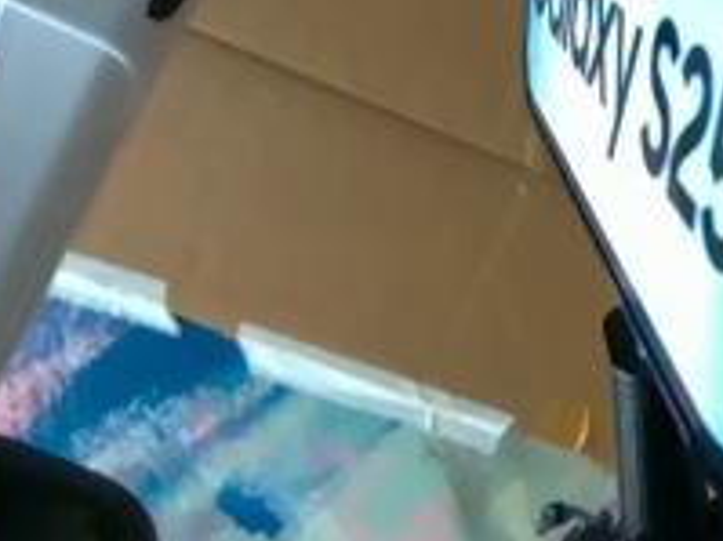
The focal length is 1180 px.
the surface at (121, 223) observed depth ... 38.1in
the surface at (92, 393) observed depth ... 40.5in
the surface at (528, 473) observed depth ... 40.8in
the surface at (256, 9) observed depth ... 35.4in
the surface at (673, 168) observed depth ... 2.4in
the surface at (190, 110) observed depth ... 36.6in
